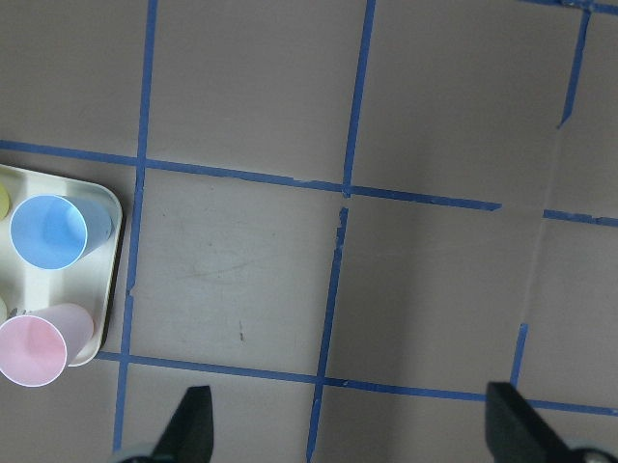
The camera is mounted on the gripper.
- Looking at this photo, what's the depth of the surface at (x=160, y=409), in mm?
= 553
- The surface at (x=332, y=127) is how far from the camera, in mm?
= 514
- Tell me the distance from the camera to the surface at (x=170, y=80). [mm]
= 503
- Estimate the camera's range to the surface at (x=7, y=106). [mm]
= 502
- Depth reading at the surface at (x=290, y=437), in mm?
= 562
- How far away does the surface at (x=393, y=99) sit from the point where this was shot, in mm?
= 512
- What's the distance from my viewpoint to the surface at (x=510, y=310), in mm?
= 548
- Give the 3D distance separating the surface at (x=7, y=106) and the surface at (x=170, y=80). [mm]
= 187
